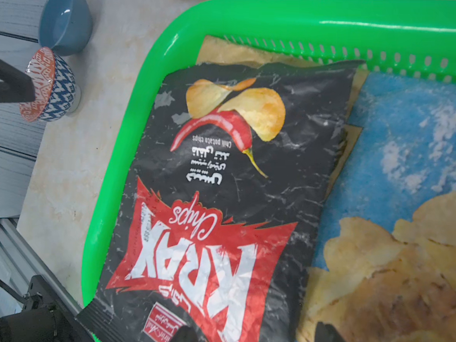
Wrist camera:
- fingertip-to-pale-blue bag @ (431, 192) lateral offset (centimeters): right: 7.3
- the green basket @ (412, 21) distance (gripper tips) (centimeters): 14.3
- required vertical fingertip shift to the pale-blue bag @ (431, 192), wrist frame (centimeters): up: 3.5
